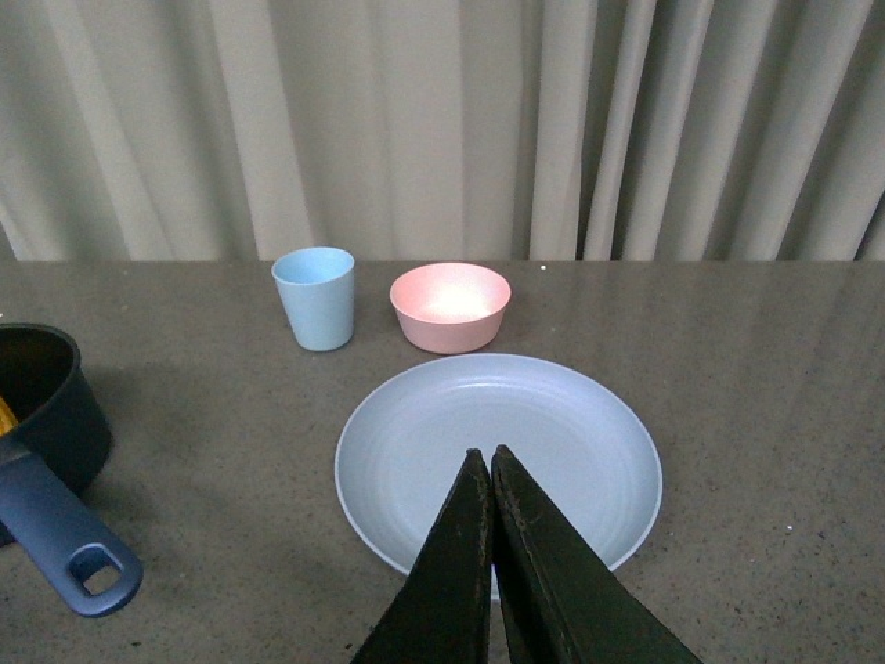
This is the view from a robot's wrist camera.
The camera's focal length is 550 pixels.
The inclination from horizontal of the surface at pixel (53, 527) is 8°.
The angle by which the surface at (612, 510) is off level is 14°.
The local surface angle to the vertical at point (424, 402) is 62°.
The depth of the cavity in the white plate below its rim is 0.023 metres.
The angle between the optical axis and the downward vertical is 57°.
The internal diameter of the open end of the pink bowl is 0.110 metres.
